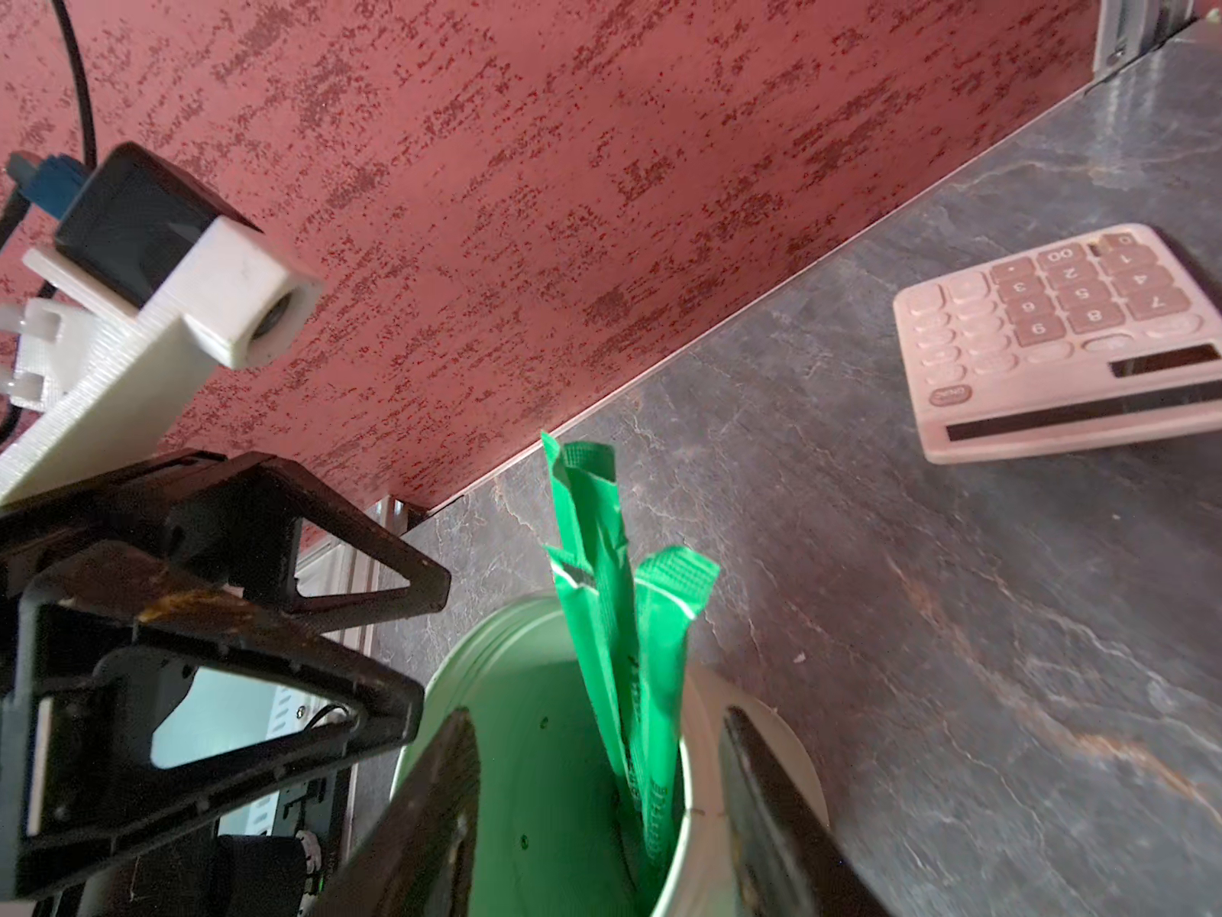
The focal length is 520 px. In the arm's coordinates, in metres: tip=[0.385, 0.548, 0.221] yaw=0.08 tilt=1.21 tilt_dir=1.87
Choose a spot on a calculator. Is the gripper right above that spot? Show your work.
Calculator: at (1070, 345)
Where the gripper would land: (691, 779)
Error right in the picture ≈ 0.165 m
Error up in the picture ≈ 0.173 m
Picture right, in the arm's axes = (cos(yaw), sin(yaw)) = (cos(0.08), sin(0.08)) = (0.997, 0.080)
Picture up, in the arm's axes = (-sin(yaw), cos(yaw)) = (-0.080, 0.997)
Move = error right × picture right + error up × picture up = 0.165 × (0.997, 0.080) + 0.173 × (-0.080, 0.997) = (0.151, 0.186) m
New position = tip + move = (0.385, 0.548) + (0.151, 0.186) = (0.536, 0.734) m
Distance to move = √(0.151² + 0.186²) = 0.240 m
Lined up (within 0.02 m)? 0.240 ≥ 0.02, so no
